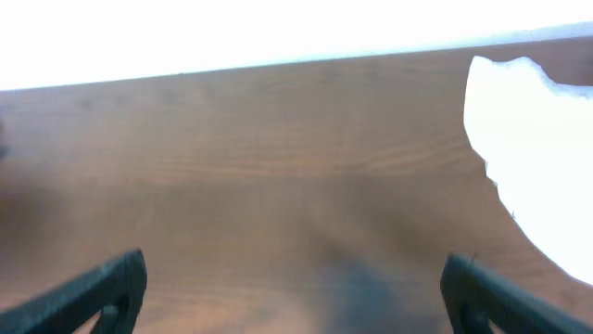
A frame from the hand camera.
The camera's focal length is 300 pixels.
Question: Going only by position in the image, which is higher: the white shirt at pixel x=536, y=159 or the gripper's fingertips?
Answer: The white shirt at pixel x=536, y=159

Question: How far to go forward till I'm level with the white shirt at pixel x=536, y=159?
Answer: 0.262m

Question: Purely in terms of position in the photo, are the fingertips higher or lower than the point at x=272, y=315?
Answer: Higher

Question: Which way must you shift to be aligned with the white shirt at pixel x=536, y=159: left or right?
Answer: Right

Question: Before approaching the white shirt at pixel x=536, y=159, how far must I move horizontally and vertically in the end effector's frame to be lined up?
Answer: 0.293m to the right, 0.071m down

